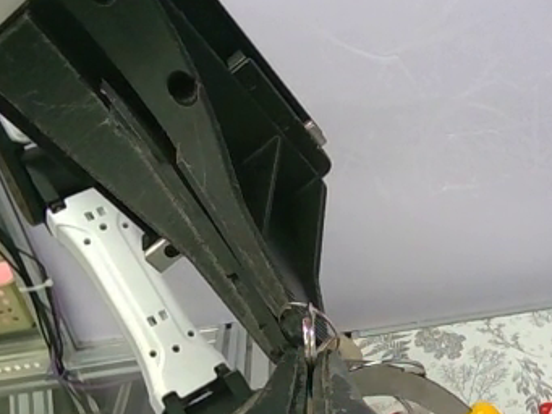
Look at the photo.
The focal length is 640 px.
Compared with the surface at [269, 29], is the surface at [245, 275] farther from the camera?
no
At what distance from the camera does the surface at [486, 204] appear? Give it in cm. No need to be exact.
77 cm
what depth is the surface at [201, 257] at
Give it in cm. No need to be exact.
17 cm
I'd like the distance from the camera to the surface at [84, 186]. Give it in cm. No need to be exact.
54 cm
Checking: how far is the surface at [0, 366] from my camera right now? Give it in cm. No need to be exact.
85 cm
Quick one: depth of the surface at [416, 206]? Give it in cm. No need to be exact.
77 cm
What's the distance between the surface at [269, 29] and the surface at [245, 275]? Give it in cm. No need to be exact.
56 cm
